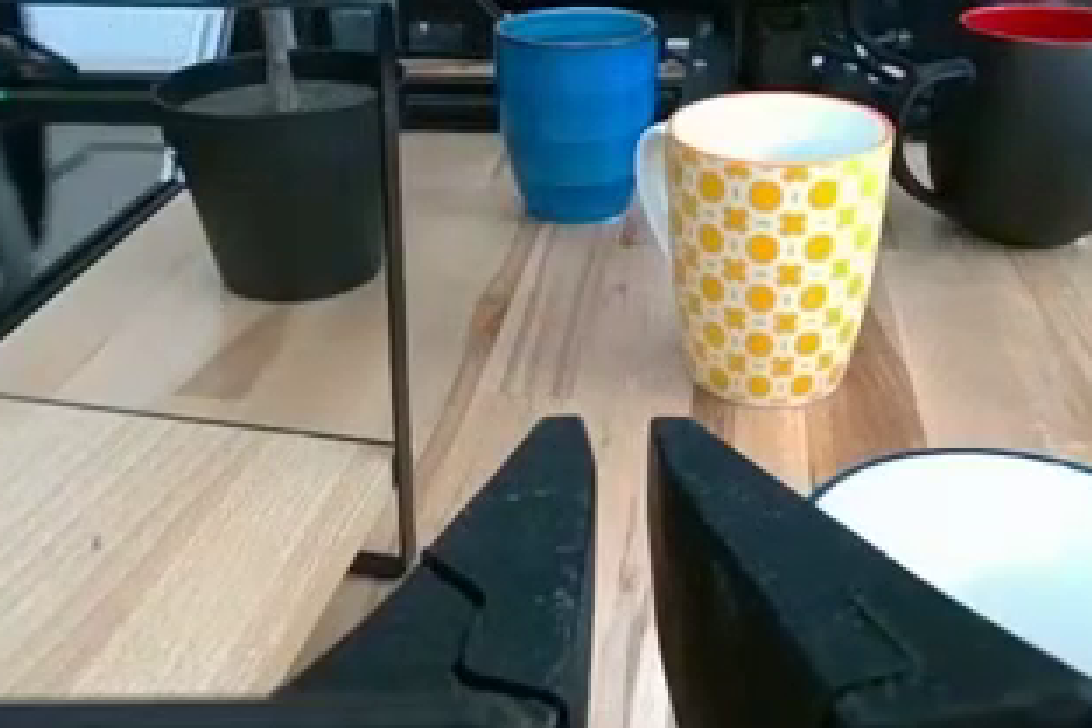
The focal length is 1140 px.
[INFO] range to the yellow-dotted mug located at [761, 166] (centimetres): 40
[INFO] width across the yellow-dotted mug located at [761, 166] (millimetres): 78
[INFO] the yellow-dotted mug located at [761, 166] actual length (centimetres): 12
